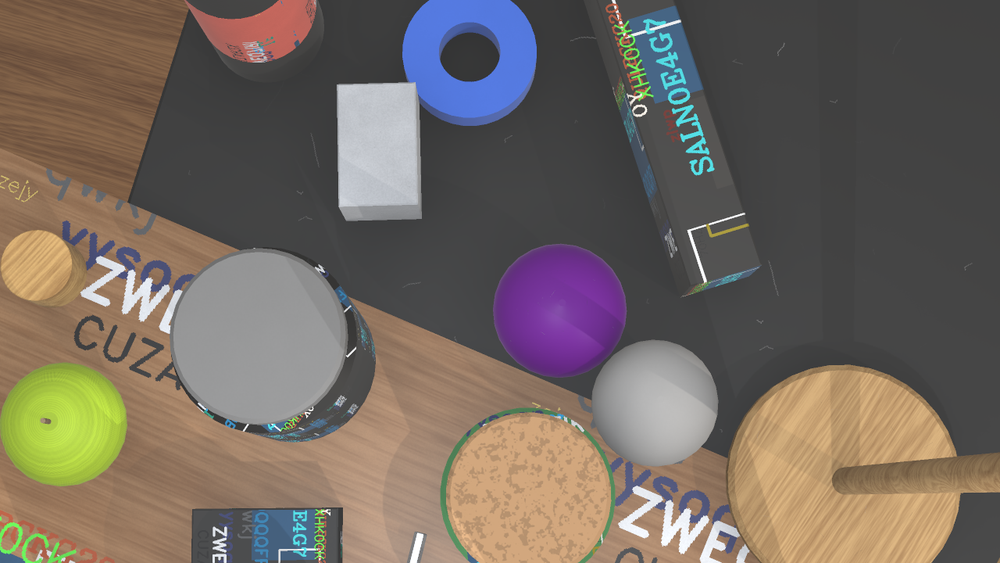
How far off is the box near (379, 151) from whoever took this picture? (in centimeters)
~81.6 centimeters
Please report the distance between the lens and the point at (632, 381). (in centimeters)
~78.4 centimeters
Camera-to-point at (400, 405) range? (in centimeters)
~84.0 centimeters
What's the distance to the jar near (527, 490) from the camera position? (in centimeters)
~71.5 centimeters
At what distance from the camera does the ball near (655, 403) appear? (in centimeters)
~77.8 centimeters
